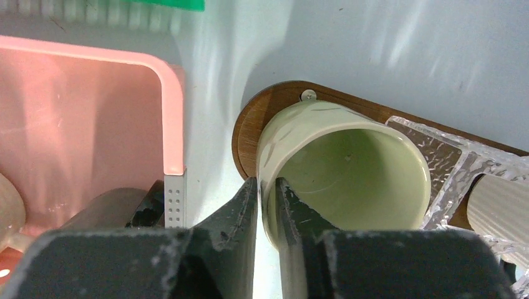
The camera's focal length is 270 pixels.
| the cream mug @ (351, 165) lateral side | right |
